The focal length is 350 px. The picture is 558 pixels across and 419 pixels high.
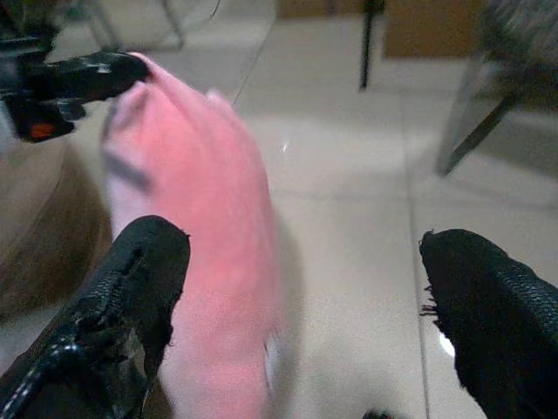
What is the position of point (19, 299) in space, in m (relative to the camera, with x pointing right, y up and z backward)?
(-0.297, -0.107, -0.407)

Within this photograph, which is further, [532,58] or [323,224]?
[323,224]

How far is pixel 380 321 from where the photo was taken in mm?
619

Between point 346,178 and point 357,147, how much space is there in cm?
12.0

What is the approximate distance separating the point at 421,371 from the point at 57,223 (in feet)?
1.89

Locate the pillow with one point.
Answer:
(208,261)

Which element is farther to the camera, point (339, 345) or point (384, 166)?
point (384, 166)

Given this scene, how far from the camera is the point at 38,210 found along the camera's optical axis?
43.9cm

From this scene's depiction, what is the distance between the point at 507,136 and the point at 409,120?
9.50 inches

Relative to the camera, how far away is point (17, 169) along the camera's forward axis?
0.44 meters

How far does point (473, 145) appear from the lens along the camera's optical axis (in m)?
0.89

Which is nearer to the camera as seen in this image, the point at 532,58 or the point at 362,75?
the point at 532,58

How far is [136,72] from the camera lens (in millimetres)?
350

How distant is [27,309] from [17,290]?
0.03m

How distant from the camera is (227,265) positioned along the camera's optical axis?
14.46 inches

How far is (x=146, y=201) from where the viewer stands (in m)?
0.34

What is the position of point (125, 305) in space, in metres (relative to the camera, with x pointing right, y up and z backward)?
(-0.028, -0.018, -0.065)

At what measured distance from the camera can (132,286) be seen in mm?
68
